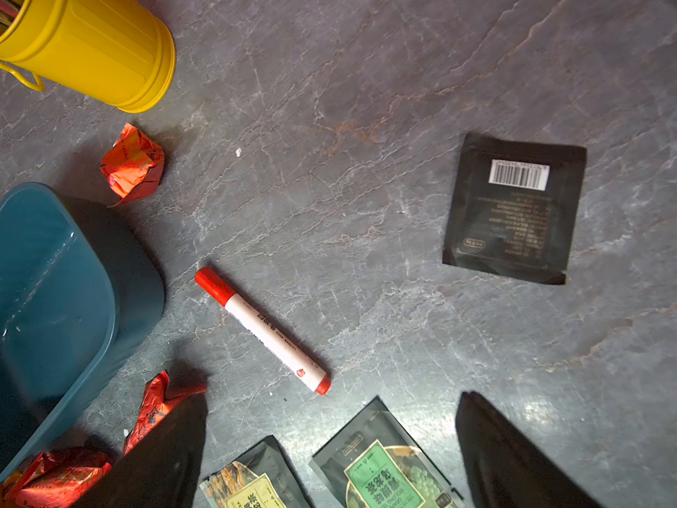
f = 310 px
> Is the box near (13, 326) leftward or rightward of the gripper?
left
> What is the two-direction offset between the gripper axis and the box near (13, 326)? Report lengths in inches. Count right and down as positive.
[-14.1, +5.9]
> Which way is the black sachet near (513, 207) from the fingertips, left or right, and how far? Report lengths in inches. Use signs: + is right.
+5.1
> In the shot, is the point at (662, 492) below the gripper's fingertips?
yes
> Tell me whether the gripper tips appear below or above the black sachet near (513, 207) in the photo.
below
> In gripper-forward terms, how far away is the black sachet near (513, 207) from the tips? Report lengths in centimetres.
14.1
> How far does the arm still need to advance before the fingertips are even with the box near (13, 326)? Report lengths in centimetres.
20.5
